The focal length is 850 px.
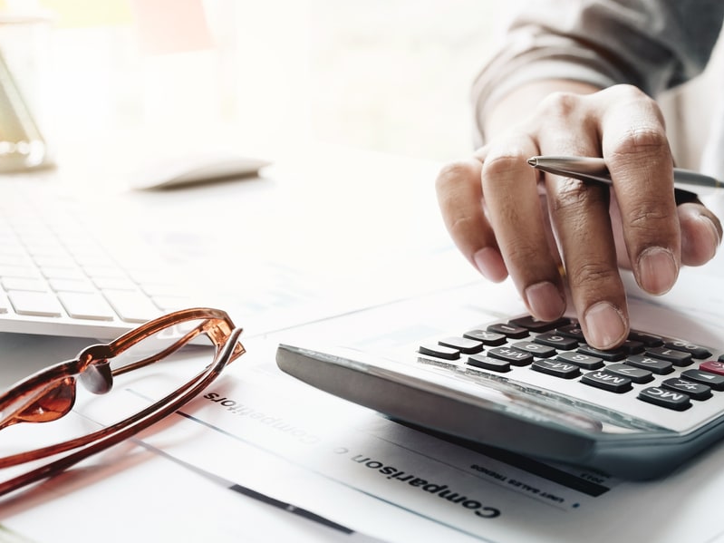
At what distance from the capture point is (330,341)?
1.39ft

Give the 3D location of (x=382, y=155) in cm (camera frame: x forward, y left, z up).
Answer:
(95, -2, 13)

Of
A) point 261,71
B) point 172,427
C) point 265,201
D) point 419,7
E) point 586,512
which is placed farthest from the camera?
point 419,7

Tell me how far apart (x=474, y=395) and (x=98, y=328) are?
0.67 ft

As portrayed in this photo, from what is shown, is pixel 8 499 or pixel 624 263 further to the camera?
pixel 624 263

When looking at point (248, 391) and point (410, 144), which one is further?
point (410, 144)

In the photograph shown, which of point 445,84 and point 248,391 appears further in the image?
point 445,84

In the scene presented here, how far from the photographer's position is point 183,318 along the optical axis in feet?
1.22

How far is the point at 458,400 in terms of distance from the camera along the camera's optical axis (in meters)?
0.27

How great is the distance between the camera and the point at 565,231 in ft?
1.44

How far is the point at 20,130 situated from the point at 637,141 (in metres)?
0.63

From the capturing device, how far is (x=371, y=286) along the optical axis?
527 millimetres

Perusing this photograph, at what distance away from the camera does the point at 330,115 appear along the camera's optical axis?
3293 millimetres

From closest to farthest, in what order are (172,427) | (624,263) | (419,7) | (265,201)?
(172,427) < (624,263) < (265,201) < (419,7)

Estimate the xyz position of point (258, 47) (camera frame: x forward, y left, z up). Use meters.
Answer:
(1.52, 0.18, 0.40)

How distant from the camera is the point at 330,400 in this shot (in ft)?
1.17

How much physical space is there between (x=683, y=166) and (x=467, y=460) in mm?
1859

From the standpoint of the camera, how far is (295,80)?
155 centimetres

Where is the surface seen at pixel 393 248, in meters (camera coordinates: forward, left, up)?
(0.62, -0.02, 0.02)

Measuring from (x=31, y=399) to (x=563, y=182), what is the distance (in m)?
0.29

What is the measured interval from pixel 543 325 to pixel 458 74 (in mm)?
2661

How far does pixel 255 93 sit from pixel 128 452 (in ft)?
4.20

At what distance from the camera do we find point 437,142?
3046 millimetres
